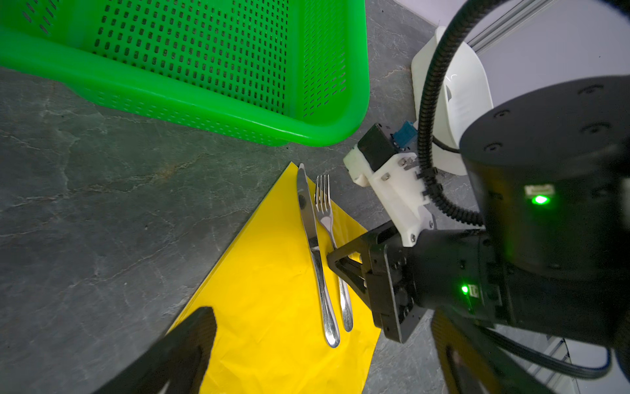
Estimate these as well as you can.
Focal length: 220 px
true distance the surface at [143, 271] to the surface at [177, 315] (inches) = 1.7
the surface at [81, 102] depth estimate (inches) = 7.0
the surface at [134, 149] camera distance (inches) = 7.4
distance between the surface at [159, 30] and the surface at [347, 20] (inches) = 7.3
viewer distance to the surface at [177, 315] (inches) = 7.0
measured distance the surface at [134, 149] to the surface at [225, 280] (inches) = 5.1
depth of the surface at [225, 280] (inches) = 7.8
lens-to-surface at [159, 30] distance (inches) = 8.5
